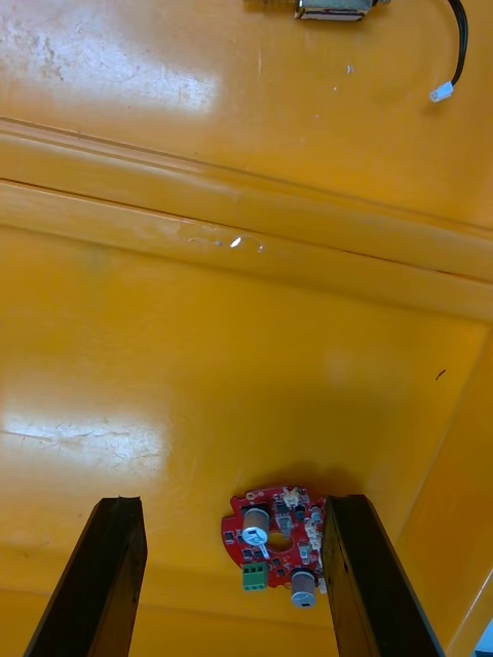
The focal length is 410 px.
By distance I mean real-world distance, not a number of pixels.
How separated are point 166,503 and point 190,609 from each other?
101 mm

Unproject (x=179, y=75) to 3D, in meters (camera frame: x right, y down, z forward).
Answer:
(-0.026, -0.111, 0.183)

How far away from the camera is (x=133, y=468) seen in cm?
25.4

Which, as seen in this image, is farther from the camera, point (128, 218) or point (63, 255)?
point (63, 255)

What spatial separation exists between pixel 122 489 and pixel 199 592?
0.106 metres

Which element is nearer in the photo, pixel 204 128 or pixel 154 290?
pixel 204 128

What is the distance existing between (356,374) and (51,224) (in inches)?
6.92

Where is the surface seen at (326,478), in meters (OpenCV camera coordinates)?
(0.057, 0.103, 0.258)

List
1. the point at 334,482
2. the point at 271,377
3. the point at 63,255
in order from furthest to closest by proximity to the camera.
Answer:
1. the point at 334,482
2. the point at 271,377
3. the point at 63,255

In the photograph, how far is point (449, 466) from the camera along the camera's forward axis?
0.796 feet

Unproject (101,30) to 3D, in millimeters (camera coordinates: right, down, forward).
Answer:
(-60, -128, 176)

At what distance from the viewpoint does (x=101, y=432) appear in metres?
0.244

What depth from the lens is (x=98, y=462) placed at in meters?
0.252

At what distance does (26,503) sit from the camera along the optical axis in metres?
0.263

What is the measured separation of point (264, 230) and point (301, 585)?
244mm

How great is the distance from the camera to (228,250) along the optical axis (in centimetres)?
14.5

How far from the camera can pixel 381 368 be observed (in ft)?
0.763

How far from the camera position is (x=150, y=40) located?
0.178m

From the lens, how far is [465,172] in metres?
0.199

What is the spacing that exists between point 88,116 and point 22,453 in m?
0.199

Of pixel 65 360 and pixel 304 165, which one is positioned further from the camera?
pixel 65 360

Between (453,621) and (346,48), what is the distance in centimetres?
30.1

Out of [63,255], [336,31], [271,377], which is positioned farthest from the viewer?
[271,377]
